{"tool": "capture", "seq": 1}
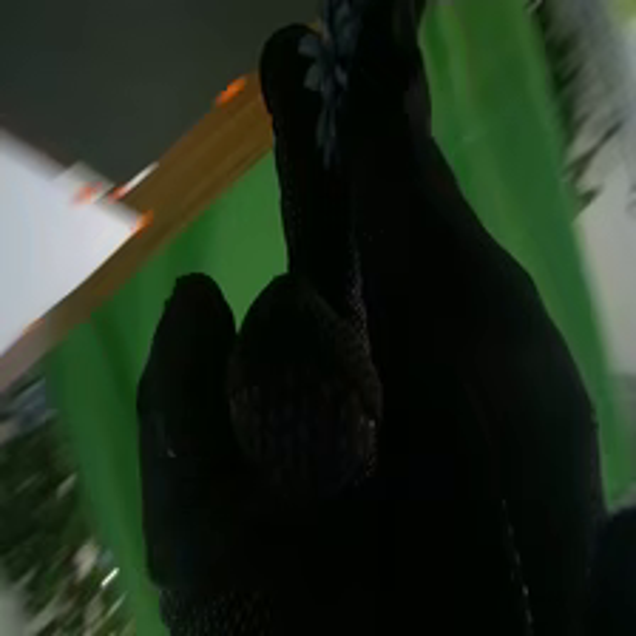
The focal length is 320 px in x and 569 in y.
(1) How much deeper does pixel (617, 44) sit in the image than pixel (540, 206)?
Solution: approximately 1.05 metres
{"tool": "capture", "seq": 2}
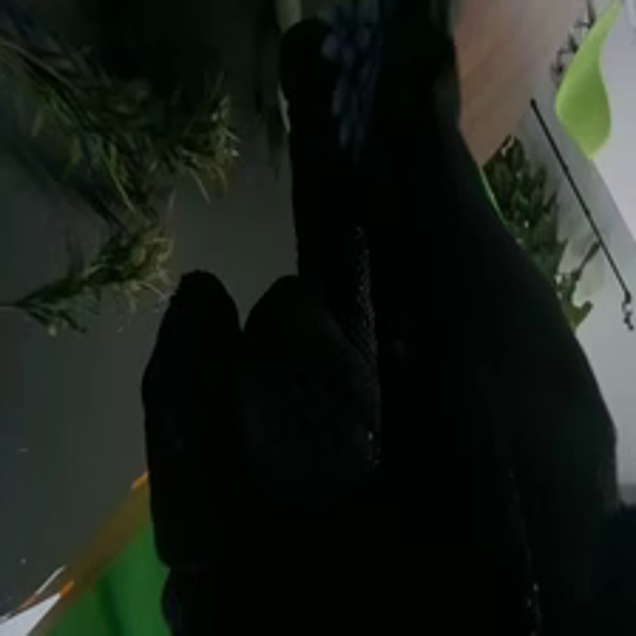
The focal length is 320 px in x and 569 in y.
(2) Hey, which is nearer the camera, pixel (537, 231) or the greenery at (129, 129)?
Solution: the greenery at (129, 129)
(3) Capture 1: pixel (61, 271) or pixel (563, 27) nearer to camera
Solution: pixel (61, 271)
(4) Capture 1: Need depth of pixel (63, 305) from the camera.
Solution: approximately 0.35 metres
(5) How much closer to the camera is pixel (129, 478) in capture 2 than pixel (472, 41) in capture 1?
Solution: 0.93 metres
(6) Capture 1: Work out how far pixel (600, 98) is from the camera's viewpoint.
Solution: approximately 2.40 metres
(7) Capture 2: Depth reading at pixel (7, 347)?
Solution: approximately 0.12 metres
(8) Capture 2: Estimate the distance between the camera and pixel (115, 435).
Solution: approximately 0.22 metres
